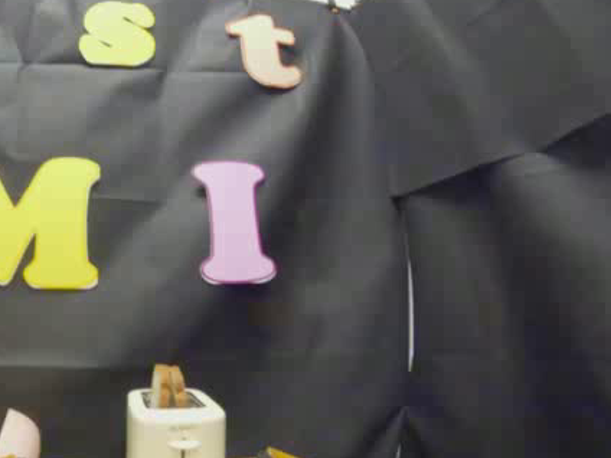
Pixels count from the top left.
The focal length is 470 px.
the spot at [482, 114]/the spot at [409, 126] farther from lens: The spot at [409, 126].
nearer to lens (the spot at [275, 280] / the spot at [332, 128]): The spot at [275, 280].
camera range to the spot at [443, 192]: 42.7 in.
the spot at [159, 138] depth from viewpoint: 40.2 in.
the spot at [216, 69] depth value: 45.9 in.
